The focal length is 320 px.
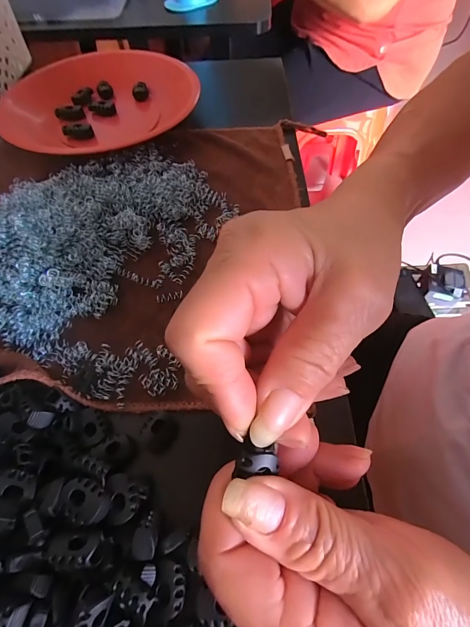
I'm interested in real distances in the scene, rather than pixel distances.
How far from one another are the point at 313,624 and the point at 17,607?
0.111m

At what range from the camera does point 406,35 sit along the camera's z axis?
0.691m

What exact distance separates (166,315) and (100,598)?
146 millimetres

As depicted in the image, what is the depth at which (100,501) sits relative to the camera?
0.149 meters

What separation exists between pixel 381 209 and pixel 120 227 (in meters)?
0.188

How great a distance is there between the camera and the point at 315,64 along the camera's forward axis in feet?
2.469

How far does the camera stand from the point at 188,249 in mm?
245

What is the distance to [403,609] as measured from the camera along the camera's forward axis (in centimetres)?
9.0

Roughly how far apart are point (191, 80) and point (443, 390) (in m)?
0.381

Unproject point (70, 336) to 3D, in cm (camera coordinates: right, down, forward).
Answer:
(-10.9, 1.5, 21.5)

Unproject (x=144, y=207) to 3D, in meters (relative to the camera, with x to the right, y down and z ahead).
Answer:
(-0.072, -0.085, 0.258)

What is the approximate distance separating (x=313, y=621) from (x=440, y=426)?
21.2cm

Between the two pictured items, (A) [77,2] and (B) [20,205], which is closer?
(B) [20,205]

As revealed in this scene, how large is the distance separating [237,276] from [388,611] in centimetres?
10.6

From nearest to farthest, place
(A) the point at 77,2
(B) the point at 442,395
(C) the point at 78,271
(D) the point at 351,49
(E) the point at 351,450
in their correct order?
(E) the point at 351,450, (C) the point at 78,271, (B) the point at 442,395, (A) the point at 77,2, (D) the point at 351,49

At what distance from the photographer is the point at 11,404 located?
18.1cm

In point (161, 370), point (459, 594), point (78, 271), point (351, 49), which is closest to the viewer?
point (459, 594)

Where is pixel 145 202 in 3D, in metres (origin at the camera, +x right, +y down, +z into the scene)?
(-0.072, -0.089, 0.258)

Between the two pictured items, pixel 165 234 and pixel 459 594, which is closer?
pixel 459 594

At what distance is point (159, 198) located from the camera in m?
0.259

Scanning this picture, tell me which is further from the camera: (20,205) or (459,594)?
(20,205)

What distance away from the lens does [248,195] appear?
0.284 meters

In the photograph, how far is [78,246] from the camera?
237 mm
